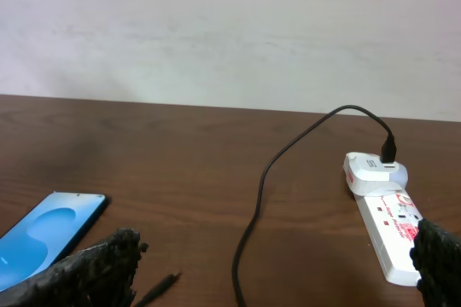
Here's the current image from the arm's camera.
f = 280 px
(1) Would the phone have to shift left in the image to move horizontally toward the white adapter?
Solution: no
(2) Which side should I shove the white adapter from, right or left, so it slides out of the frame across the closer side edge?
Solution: left
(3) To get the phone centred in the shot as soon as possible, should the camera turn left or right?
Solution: left
